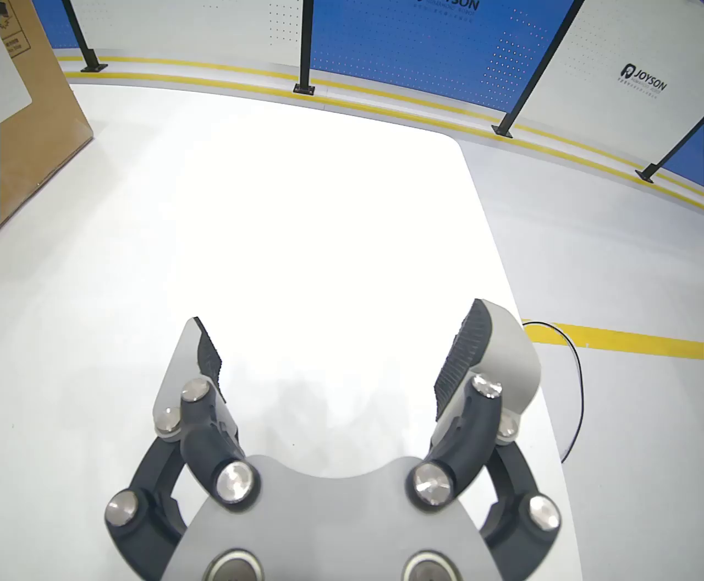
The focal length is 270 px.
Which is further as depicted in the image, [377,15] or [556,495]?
[377,15]

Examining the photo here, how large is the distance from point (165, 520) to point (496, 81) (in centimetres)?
244.9

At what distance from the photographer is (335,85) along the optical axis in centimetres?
183.5

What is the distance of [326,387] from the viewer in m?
0.189

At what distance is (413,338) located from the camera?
217 millimetres

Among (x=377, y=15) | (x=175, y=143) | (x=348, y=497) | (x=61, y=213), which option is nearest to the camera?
(x=348, y=497)

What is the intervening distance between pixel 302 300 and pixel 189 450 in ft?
0.526

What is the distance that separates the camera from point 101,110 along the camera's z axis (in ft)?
1.102

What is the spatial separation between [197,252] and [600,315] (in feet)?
4.729

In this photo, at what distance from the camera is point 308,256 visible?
0.248 metres

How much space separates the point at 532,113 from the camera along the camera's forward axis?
185.0 centimetres

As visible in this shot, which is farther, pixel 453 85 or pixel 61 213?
pixel 453 85

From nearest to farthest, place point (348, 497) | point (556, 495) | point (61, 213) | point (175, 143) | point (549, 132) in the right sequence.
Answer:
1. point (348, 497)
2. point (556, 495)
3. point (61, 213)
4. point (175, 143)
5. point (549, 132)

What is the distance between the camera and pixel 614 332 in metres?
1.020

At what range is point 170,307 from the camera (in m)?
0.206

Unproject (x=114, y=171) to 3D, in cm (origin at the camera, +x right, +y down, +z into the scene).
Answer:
(-25.3, -12.9, 27.7)

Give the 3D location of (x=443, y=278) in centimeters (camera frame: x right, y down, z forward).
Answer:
(9.3, -1.0, 25.4)

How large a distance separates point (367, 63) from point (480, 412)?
2234 millimetres

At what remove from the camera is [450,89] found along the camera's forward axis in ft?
5.838

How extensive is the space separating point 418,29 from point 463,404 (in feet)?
7.178

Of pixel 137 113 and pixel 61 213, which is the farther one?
pixel 137 113

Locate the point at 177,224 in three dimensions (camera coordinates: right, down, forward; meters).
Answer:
(-0.160, -0.061, 0.249)

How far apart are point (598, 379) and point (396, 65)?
2.046m
